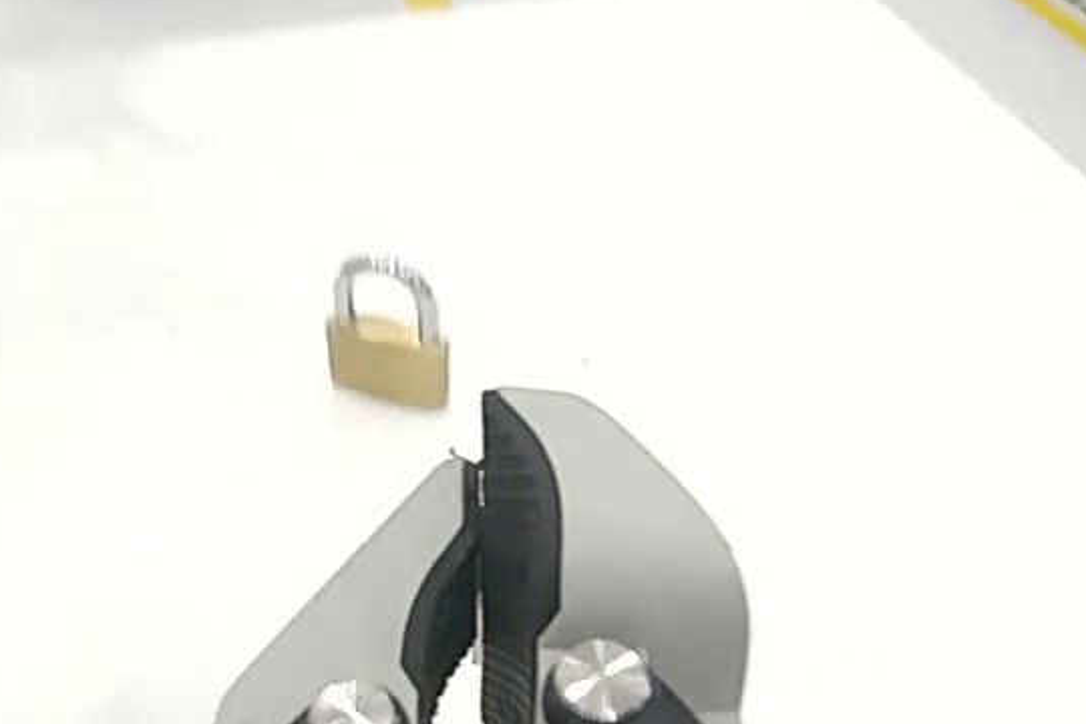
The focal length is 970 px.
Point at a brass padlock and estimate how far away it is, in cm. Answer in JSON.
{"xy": [389, 358], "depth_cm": 34.1}
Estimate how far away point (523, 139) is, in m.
0.475
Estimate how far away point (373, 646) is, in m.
0.103
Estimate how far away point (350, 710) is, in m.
0.091
